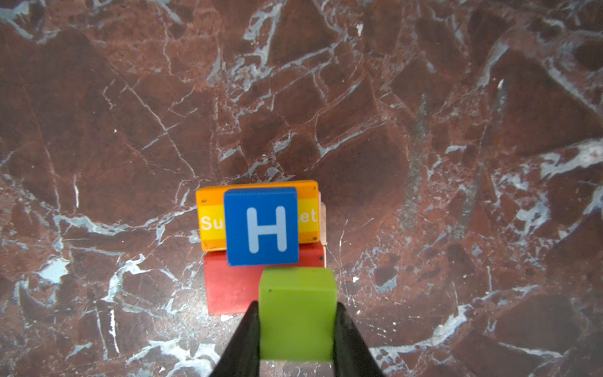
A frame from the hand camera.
In this image, the depth of the green block near (297,313) is roughly 0.082 m.
Between the red block near (228,286) and the green block near (297,313), the distance is 0.041 m.
From the lens, the red block near (228,286) is about 0.105 m away.
Seen from the camera, the spot at pixel (409,218) lies at a depth of 0.153 m.
The range from the camera to the spot at pixel (324,163) is 0.145 m.
Judging by eye, the spot at pixel (387,258) is 0.156 m from the camera.
